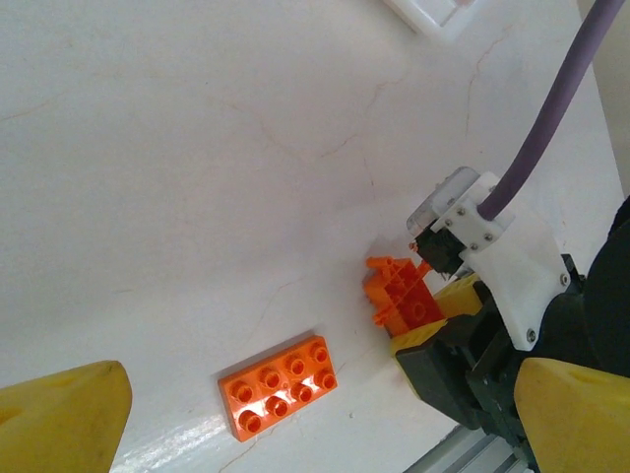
[request] Which way is the tray at pixel x=433, y=16, left or right of the gripper jaws?
[reply] Right
[request] how far in front of the tool tip is the tray at pixel x=433, y=16, along the approach
[reply] 25.3 cm
[request] Based on the hand-eye camera, up or down to aim at the tray at pixel x=433, y=16?
[reply] Up
